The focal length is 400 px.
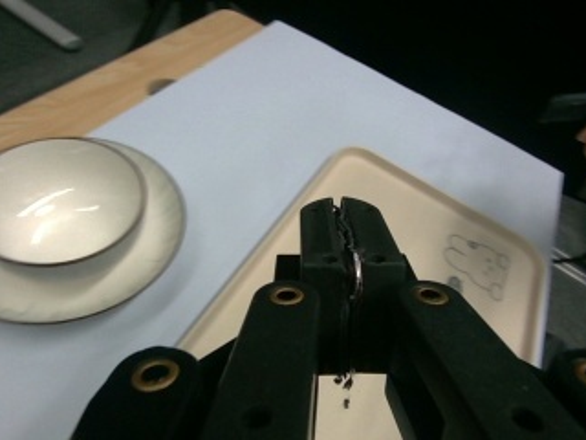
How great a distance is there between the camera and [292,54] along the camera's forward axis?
59.7cm

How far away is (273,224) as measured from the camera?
0.398 metres

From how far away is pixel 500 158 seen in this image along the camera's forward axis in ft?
1.836

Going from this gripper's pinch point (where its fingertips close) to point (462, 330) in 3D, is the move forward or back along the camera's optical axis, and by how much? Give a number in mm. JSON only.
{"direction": "back", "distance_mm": 51}

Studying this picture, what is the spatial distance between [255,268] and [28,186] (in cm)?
18.8

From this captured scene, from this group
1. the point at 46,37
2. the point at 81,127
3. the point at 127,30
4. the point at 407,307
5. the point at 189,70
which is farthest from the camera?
the point at 127,30

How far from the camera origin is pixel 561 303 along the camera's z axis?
133.7 cm

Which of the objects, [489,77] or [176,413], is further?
[489,77]

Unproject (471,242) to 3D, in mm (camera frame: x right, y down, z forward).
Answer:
(201, 26, 443)

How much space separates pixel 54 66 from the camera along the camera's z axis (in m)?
1.347

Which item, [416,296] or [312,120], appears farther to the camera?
[312,120]

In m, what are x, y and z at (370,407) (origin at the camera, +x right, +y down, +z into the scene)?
(0.061, 0.147, 0.310)

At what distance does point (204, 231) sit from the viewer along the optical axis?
37.3cm

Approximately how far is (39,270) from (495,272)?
41.7 cm

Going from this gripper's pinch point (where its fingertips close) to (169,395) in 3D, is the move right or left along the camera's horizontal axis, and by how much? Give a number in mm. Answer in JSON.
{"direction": "left", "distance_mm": 28}

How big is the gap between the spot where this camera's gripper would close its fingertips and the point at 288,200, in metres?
0.310

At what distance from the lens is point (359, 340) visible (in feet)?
0.272

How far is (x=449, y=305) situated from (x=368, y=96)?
54.9 centimetres

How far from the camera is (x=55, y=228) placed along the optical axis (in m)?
0.310

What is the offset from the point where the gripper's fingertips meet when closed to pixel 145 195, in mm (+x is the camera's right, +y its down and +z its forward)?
(-121, -26, 185)

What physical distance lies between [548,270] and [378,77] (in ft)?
1.188

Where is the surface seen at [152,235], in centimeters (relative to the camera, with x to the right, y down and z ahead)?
(-12.1, 1.3, 34.4)

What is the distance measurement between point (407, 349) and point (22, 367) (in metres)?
0.300

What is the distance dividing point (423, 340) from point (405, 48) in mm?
1169

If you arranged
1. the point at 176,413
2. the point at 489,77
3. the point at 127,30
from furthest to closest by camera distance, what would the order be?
the point at 127,30 → the point at 489,77 → the point at 176,413

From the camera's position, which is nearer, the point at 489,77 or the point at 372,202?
the point at 372,202

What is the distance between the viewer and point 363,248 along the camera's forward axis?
87mm
